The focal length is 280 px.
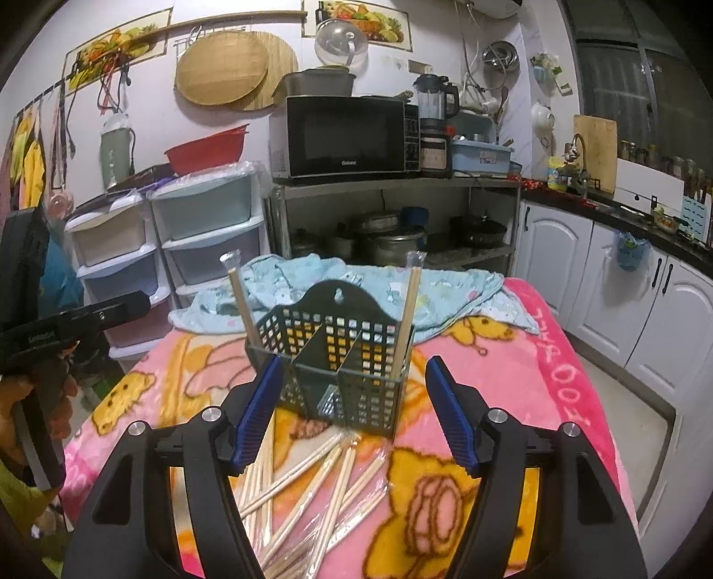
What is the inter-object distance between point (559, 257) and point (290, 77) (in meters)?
1.342

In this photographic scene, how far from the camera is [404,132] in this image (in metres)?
0.788

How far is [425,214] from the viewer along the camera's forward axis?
1.147 meters

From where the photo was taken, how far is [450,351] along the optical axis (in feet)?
1.355

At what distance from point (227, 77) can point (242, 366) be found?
1.038 m

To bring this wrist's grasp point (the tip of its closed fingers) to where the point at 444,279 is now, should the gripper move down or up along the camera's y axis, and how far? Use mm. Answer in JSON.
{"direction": "up", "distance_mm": 66}

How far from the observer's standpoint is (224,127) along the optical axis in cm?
84.2

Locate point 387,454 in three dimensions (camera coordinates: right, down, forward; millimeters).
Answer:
(38, 180, 265)

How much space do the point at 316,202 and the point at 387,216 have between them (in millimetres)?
332

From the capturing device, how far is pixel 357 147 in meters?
0.756

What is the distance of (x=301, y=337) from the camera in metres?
0.346

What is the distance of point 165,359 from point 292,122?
67.7 centimetres

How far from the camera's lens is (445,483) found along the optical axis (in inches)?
8.80

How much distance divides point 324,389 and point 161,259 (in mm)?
764

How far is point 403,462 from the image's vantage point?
0.830 ft

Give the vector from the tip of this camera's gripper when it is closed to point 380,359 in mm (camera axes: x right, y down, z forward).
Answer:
(31, 45, 195)

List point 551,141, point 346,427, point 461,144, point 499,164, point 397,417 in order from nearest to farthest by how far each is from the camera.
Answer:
point 397,417 < point 346,427 < point 461,144 < point 499,164 < point 551,141

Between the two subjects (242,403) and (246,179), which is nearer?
(242,403)

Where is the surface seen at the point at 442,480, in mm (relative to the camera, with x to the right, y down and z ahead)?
(93, 198, 227)

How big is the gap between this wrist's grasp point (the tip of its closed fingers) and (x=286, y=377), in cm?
18.5

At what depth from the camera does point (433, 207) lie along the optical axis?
1.398 m

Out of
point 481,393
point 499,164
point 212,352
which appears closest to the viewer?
point 481,393

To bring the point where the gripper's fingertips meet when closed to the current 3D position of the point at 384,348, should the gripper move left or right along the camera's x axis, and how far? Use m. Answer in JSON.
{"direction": "right", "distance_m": 0.034}

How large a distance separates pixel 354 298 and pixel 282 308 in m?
0.100

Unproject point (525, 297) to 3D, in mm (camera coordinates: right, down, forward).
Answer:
(391, 11, 537)

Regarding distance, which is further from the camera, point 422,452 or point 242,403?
point 422,452
